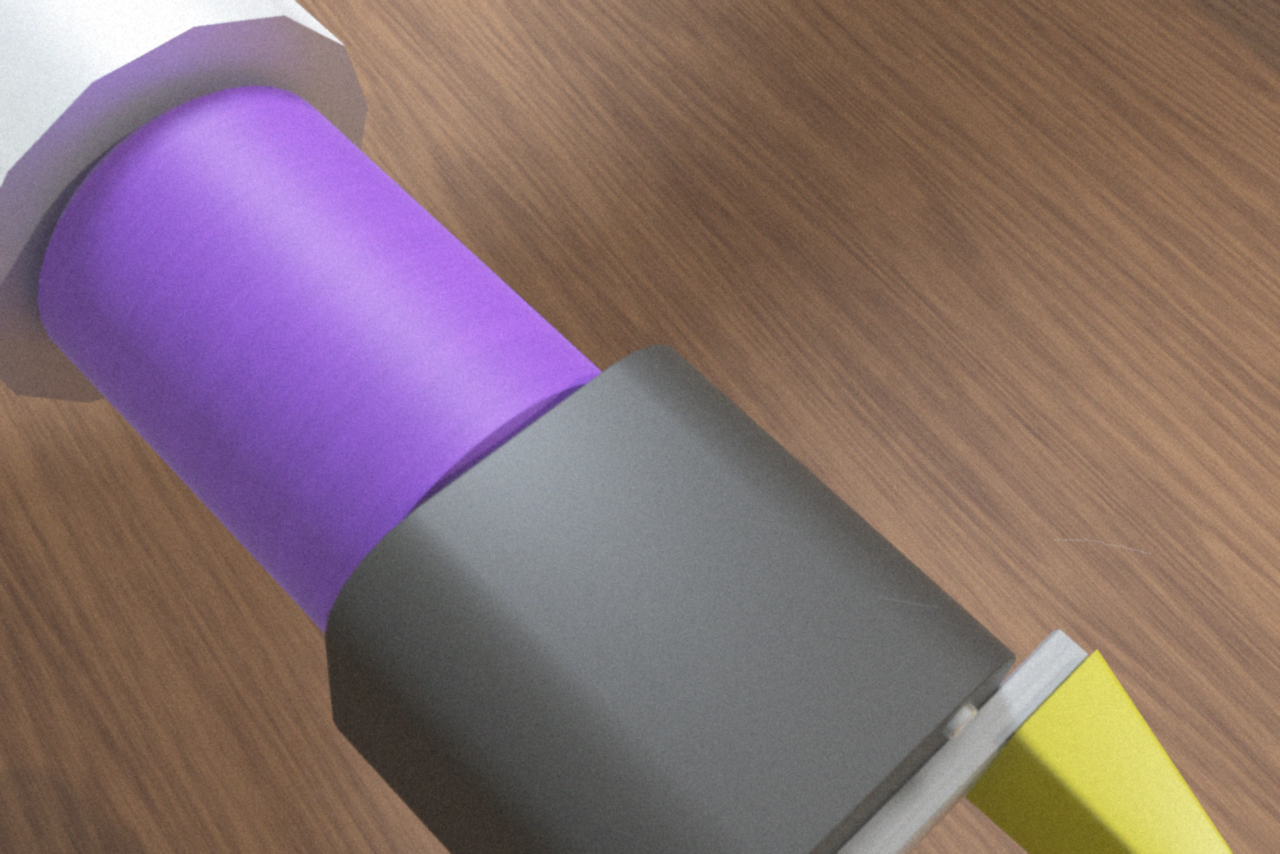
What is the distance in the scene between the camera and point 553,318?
15.71 inches

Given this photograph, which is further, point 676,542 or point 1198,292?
point 1198,292

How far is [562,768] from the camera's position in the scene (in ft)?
0.630

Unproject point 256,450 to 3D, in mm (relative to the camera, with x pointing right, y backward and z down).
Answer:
(-51, -222, 3)

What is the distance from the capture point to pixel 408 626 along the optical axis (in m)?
0.201

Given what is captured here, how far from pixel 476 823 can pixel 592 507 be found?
0.042 meters

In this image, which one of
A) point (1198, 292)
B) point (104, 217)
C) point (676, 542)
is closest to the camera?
point (676, 542)

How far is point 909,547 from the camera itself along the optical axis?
363 millimetres

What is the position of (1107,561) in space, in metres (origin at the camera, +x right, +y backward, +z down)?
(0.102, -0.362, 0.029)

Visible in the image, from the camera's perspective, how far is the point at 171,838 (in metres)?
0.324

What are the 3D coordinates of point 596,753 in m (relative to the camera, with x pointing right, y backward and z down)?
(-0.005, -0.192, 0.038)

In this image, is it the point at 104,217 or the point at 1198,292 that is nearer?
the point at 104,217

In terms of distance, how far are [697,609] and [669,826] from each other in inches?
1.08

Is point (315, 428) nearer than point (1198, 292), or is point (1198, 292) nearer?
point (315, 428)

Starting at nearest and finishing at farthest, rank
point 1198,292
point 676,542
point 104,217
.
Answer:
point 676,542 → point 104,217 → point 1198,292

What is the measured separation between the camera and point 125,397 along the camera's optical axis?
23.8cm

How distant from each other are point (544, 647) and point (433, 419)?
0.036 m

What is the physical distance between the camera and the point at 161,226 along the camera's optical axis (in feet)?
0.755

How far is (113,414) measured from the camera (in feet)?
1.253

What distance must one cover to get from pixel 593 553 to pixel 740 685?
0.080ft

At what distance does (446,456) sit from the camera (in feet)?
0.700

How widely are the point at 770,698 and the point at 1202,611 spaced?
0.190m

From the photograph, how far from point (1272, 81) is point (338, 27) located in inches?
10.03
